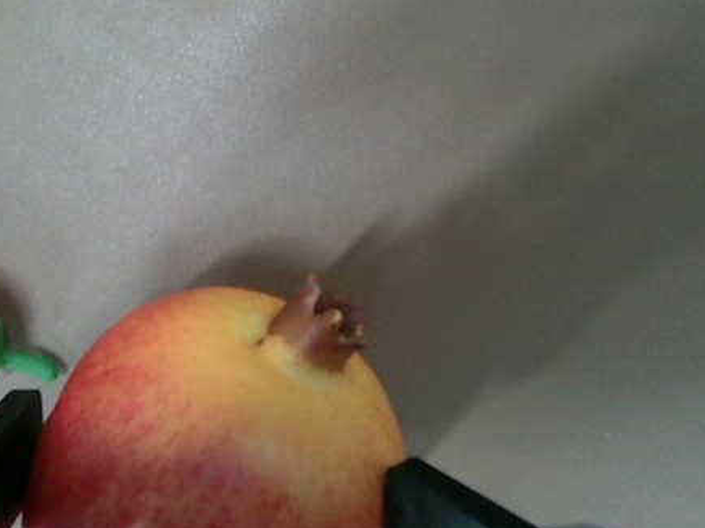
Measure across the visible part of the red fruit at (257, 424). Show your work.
Actual span ≈ 7.5 cm
Endpoints: (47, 424), (396, 424)
Span in the image = 396 − 47 = 349 px
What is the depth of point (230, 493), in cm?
10.8
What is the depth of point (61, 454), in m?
0.120
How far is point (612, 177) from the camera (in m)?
0.148
